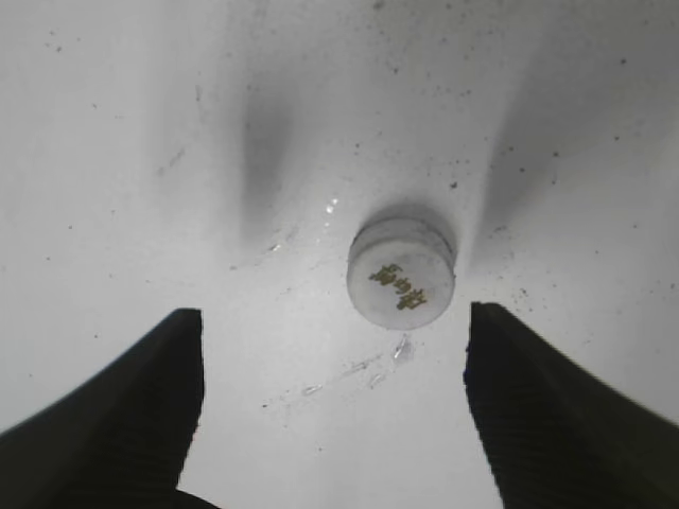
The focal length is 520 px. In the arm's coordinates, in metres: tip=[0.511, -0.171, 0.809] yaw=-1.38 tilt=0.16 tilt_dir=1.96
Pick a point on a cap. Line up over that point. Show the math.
Cap: at (402, 274)
Going straight down, the gripper lands at: (348, 294)
Error right in the picture ≈ 0.014 m
Error up in the picture ≈ 0.008 m
Picture right, in the arm's axes = (cos(yaw), sin(yaw)) = (cos(-1.38), sin(-1.38)) = (0.190, -0.982)
Picture up, in the arm's axes = (-sin(yaw), cos(yaw)) = (0.982, 0.190)
Move = error right * picture right + error up * picture up = 0.014 * (0.190, -0.982) + 0.008 * (0.982, 0.190) = (0.011, -0.012) m
New position = tip + move = (0.511, -0.171) + (0.011, -0.012) = (0.522, -0.183) m
Distance to move = sqrt(0.011^2 + (-0.012)^2) = 0.016 m
Lined up before moving (within 0.02 m)? 0.016 < 0.02, so yes
